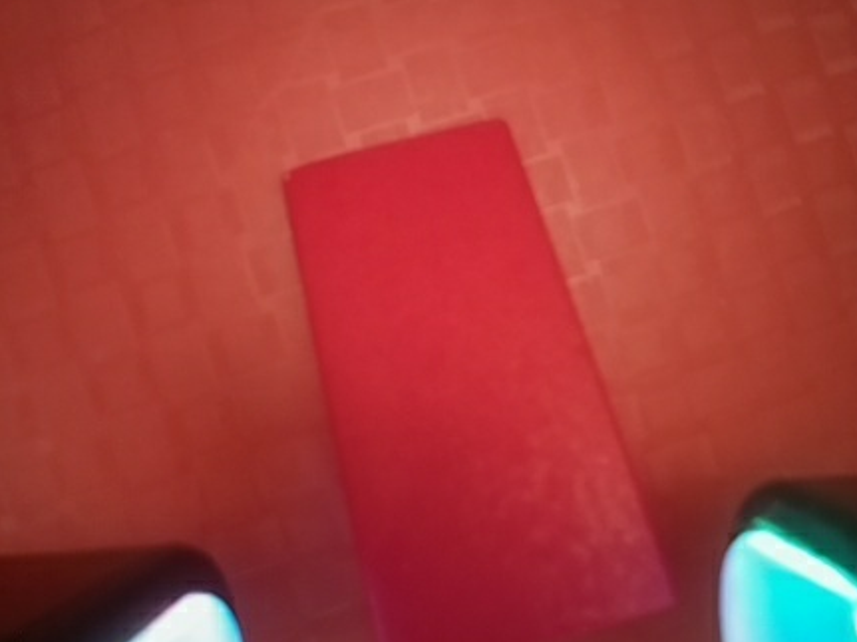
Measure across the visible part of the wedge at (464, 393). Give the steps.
True size: about 2.9 cm
Edge pixels: (332, 428), (592, 360)
Size in pixels = sqrt((592 - 332)^2 + (428 - 360)^2) = 269 px
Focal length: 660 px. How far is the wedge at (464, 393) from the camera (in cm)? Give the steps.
Distance from the camera = focal length * true size / size in pixels = 660 * 2.9 / 269 = 7.1 cm
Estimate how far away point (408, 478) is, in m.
0.070
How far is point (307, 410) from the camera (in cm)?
8.4
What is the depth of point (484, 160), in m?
0.077
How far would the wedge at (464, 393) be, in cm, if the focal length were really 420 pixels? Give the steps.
Distance from the camera = focal length * true size / size in pixels = 420 * 2.9 / 269 = 4.5 cm
